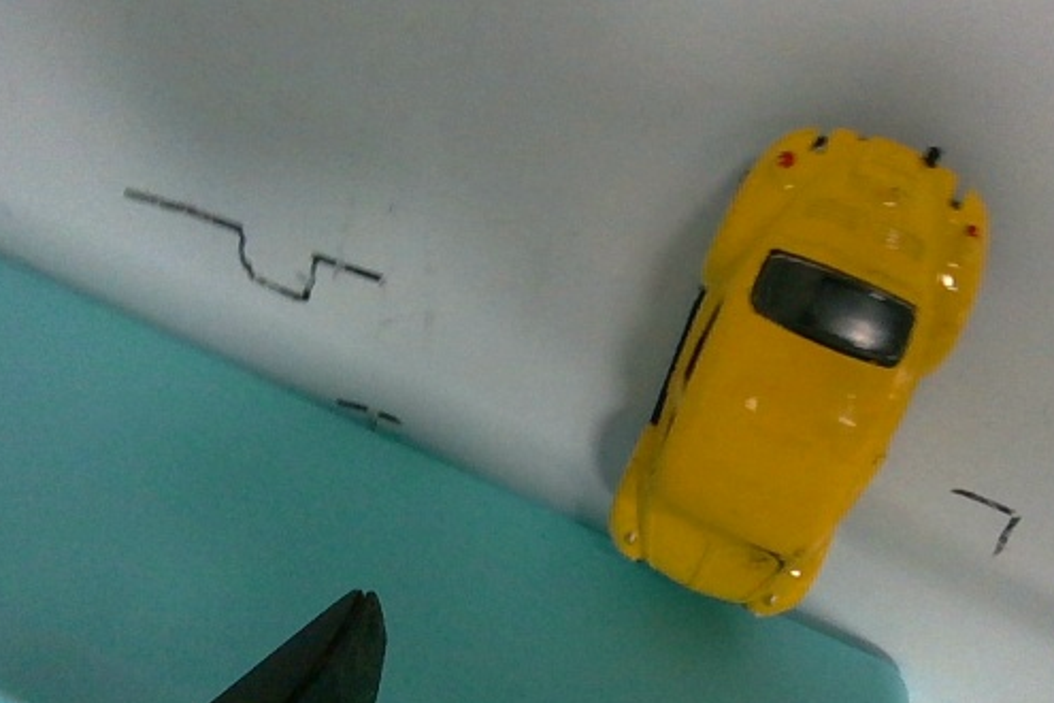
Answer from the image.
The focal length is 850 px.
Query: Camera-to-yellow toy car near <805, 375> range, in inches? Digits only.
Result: 6
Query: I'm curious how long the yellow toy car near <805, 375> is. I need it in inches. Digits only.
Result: 4
